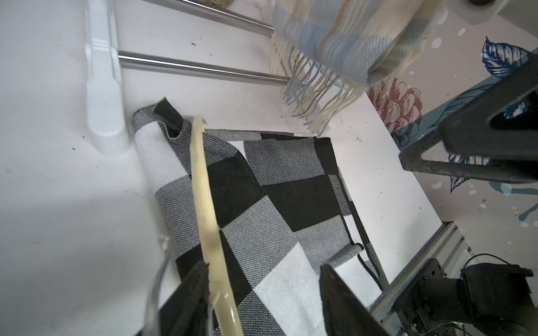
The pale fringed scarf at (344,38) sits 26.3 centimeters from the gripper's fingertips.
